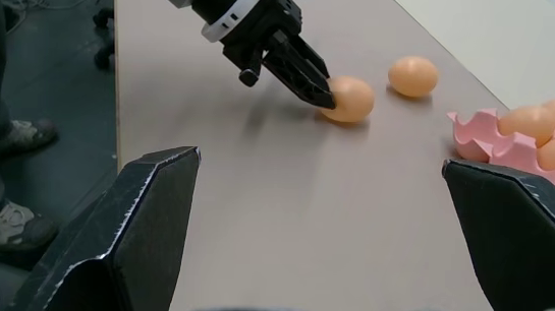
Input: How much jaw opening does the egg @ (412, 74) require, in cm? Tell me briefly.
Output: To fit around the egg @ (412, 74), the fingers should spread 4.8 cm.
